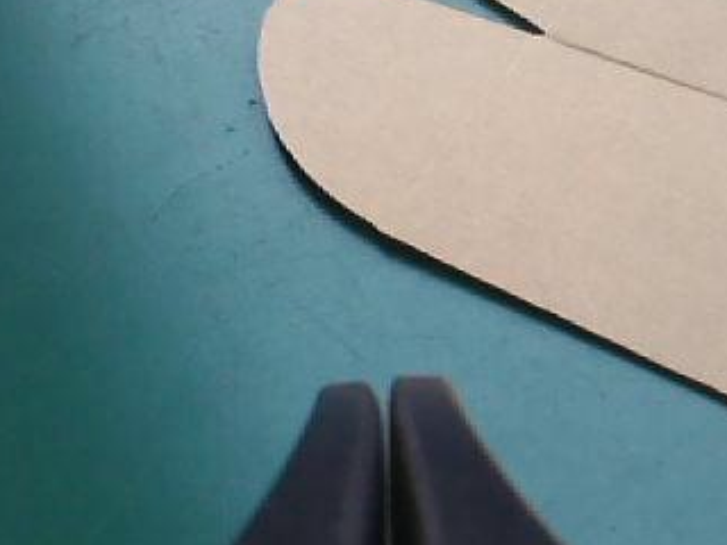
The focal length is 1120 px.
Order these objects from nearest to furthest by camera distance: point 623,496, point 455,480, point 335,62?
point 455,480 < point 623,496 < point 335,62

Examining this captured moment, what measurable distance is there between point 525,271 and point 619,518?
7.6 centimetres

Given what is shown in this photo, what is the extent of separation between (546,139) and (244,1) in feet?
0.433

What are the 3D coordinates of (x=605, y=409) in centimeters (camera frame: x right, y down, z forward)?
(6.2, 3.5, 29.4)

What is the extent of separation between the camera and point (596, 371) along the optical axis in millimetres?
301

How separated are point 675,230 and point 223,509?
149 mm

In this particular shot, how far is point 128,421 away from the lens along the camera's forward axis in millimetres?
308

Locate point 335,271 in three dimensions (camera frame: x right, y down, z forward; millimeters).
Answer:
(-8, 0, 331)

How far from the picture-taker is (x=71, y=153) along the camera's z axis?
0.372 m

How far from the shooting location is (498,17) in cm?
39.3

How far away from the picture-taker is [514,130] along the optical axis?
356 mm

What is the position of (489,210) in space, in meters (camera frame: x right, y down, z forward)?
(0.038, -0.019, 0.337)

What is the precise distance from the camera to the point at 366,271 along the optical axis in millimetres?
330

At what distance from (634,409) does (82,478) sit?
0.144 m

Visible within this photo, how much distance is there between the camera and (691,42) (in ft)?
1.219

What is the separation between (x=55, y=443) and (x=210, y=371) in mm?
44

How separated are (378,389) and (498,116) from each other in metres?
0.106

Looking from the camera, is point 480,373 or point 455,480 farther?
point 480,373

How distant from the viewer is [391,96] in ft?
1.217

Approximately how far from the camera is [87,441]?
306mm

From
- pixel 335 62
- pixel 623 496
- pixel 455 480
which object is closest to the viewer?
pixel 455 480

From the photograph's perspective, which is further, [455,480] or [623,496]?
[623,496]
